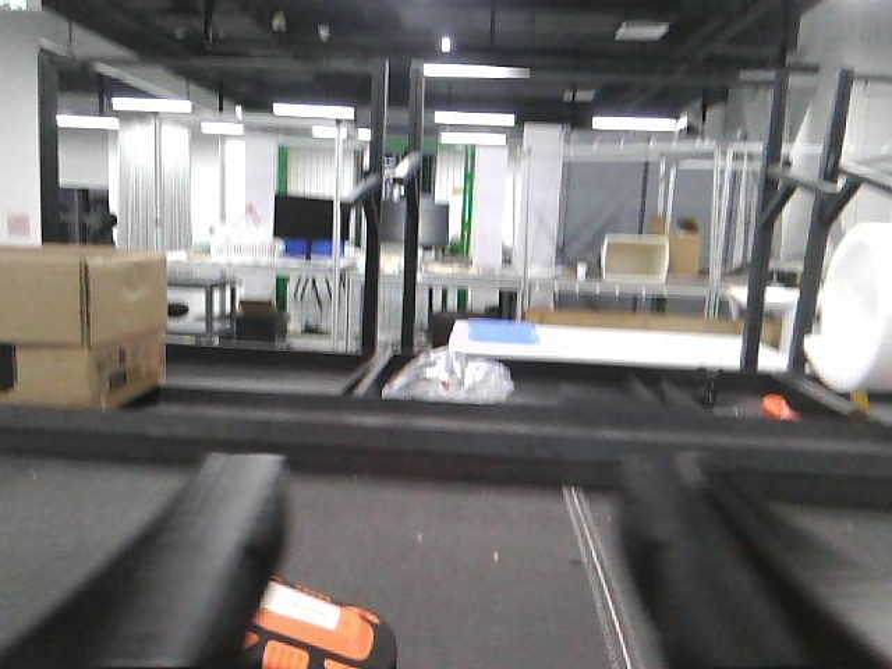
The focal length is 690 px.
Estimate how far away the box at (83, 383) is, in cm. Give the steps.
Physical size ≈ 9.1 cm
Edges: (80, 348), (86, 408)
Size in the image = sqrt((86 - 80)^2 + (408 - 348)^2) = 60 px
Distance from the camera = focal length * physical size / size in the image = 690 * 9.1 / 60 = 104.7 cm
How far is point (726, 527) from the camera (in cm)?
8.3
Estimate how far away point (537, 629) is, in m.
0.640
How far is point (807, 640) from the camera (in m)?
0.067
